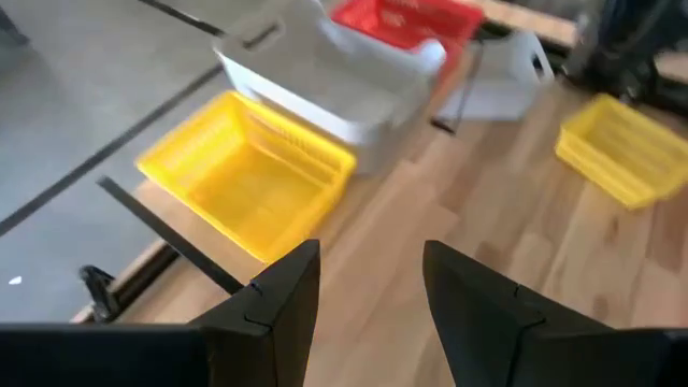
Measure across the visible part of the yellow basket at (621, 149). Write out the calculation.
Actual span ≈ 12.1 cm
Opposite edges: (600, 185), (648, 119)
Span in the image = √((648 - 600)² + (185 - 119)²) = 82 px
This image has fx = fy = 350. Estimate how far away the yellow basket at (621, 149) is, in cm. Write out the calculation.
Depth = focal length · actual span / span in the image = 350 · 12.1 / 82 = 51.6 cm
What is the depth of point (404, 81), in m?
0.394
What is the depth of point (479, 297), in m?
0.071
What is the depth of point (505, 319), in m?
0.063
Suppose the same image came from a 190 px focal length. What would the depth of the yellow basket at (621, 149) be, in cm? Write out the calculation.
Depth = focal length · actual span / span in the image = 190 · 12.1 / 82 = 28.0 cm
